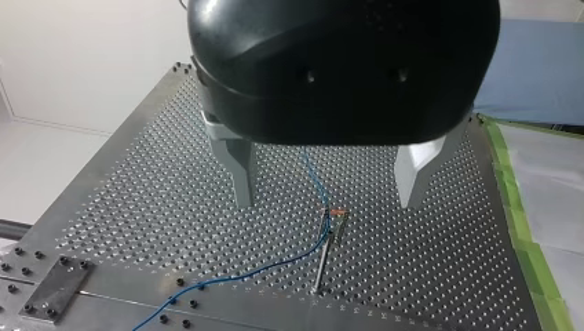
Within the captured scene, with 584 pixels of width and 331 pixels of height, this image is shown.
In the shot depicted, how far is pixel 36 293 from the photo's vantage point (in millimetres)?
563

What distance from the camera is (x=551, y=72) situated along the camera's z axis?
1.205m

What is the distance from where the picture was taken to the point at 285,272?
642 millimetres

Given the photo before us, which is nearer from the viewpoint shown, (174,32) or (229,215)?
(229,215)

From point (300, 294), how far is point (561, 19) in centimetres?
140.9

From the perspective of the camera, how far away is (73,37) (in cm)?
165.0

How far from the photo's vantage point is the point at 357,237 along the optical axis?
0.713 meters

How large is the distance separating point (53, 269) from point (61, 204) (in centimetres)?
14.0

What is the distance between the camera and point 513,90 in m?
1.167

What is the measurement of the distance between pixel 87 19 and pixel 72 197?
1162 mm

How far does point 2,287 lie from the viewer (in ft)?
1.863

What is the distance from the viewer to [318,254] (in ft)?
2.218

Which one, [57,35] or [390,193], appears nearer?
[390,193]

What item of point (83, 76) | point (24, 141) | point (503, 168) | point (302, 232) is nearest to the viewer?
point (302, 232)

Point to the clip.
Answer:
(335,214)

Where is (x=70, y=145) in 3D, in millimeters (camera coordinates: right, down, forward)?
(-1012, -148, 1885)

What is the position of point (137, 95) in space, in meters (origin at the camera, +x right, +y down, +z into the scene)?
(-0.678, -0.351, 1.783)

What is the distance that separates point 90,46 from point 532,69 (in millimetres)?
1577
